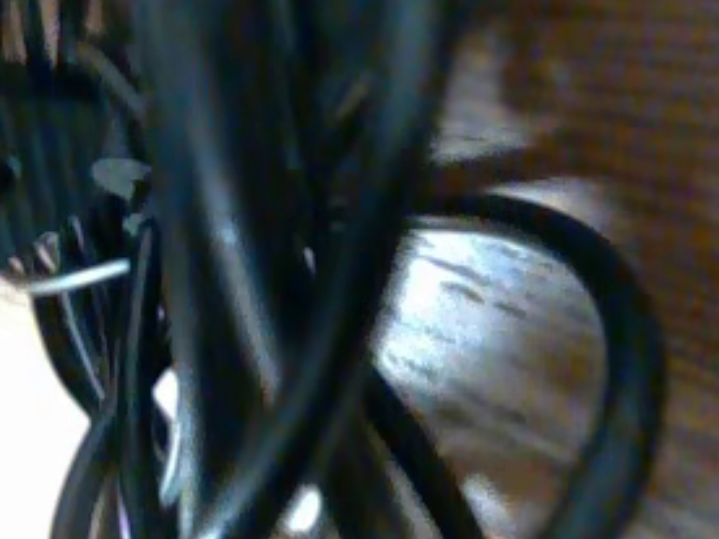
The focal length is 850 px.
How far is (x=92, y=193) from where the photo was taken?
0.12 meters

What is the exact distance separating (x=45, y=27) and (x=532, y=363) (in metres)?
0.09

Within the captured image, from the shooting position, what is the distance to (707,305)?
0.239 ft

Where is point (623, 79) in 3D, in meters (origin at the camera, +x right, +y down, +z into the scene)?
(0.020, -0.015, 0.072)

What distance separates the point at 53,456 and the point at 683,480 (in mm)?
148

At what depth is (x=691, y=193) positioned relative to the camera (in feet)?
0.23

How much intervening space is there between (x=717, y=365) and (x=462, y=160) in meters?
0.03

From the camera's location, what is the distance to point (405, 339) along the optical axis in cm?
9.7

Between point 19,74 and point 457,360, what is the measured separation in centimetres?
7.0

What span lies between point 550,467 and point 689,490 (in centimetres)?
1.3

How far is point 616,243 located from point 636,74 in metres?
0.01

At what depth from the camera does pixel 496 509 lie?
0.10 meters

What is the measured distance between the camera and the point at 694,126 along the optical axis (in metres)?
0.07

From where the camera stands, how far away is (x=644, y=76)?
0.232 feet

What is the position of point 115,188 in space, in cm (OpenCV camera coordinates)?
(-3.6, -1.2, 12.0)

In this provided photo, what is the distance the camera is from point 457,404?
0.09 m

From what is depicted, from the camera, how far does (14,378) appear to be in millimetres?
191

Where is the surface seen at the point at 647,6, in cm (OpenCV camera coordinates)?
(2.1, -2.0, 6.9)
